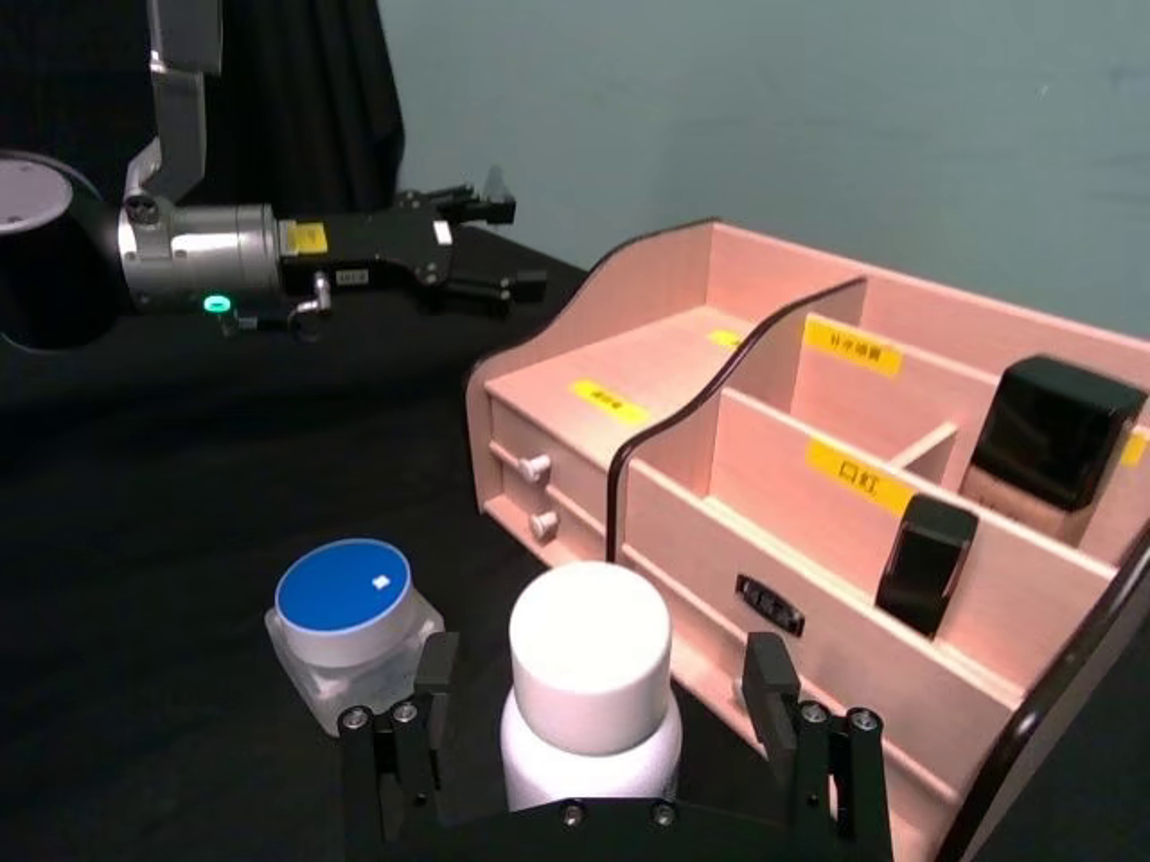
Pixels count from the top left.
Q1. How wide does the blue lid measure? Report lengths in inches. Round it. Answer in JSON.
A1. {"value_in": 2}

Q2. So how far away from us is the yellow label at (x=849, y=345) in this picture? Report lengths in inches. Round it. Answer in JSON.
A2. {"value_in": 13}

